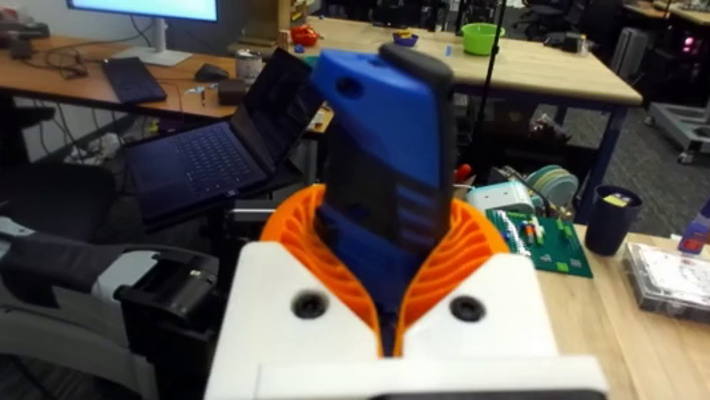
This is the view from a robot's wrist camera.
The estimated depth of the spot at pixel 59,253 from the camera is 0.42 m.
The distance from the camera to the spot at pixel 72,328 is 0.42 m.
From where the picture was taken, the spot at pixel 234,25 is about 2.27 m away.
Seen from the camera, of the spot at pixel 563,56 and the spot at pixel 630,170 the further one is the spot at pixel 630,170.
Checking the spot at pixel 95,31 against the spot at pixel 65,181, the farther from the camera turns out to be the spot at pixel 95,31.
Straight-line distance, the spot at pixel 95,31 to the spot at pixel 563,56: 2.59 m.
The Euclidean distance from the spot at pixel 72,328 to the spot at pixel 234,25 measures 2.10 m.
